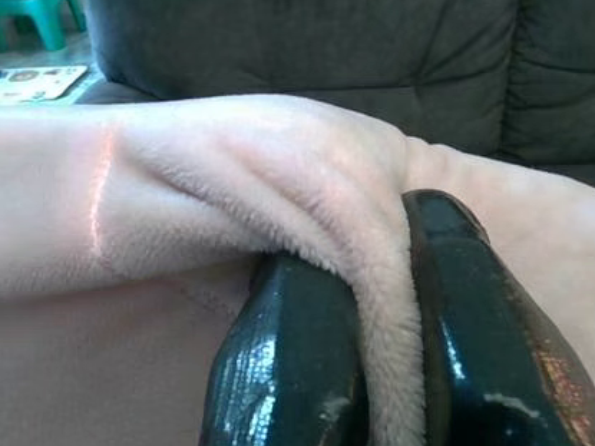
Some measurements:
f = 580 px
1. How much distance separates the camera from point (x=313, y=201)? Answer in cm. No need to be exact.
7 centimetres
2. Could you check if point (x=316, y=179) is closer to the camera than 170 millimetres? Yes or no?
yes
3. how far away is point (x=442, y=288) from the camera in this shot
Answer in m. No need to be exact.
0.06 metres
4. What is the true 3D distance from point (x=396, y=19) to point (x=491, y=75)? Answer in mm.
180 millimetres
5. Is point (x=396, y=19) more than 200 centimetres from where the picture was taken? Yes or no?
no
